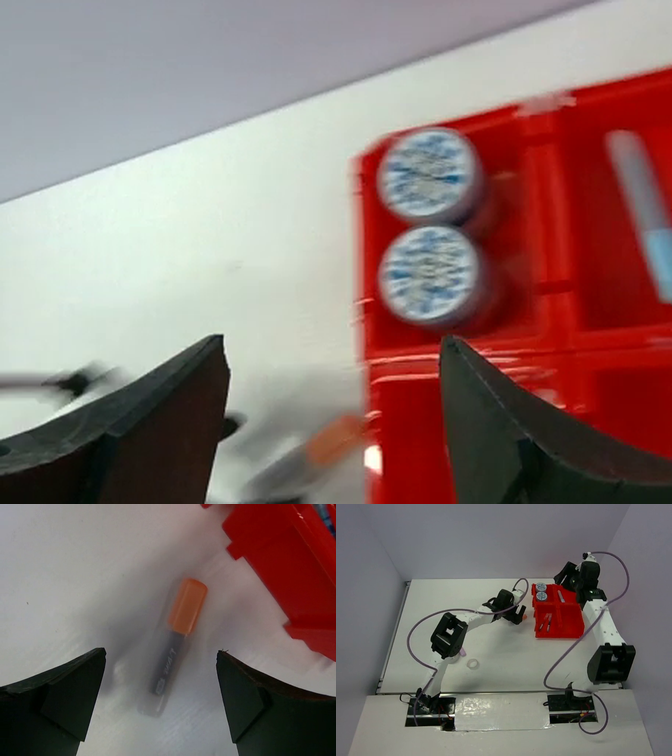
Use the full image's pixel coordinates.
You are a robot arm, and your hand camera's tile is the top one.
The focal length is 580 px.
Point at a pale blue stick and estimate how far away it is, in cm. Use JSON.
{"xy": [649, 217], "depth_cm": 34.8}
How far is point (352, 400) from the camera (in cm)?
43.6
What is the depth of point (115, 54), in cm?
45.3
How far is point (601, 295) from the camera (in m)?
0.368
